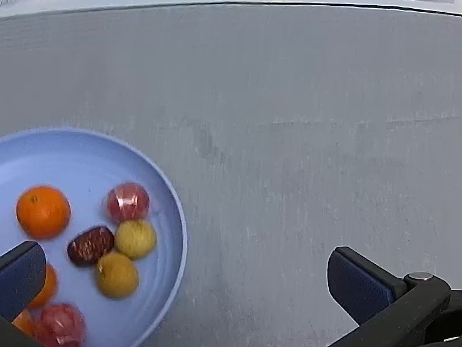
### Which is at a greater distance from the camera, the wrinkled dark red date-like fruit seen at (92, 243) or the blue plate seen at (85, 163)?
blue plate

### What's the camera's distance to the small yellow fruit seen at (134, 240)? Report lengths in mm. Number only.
268

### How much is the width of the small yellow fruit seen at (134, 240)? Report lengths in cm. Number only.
2.6

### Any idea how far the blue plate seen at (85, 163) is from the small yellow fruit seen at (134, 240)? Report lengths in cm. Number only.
8.7

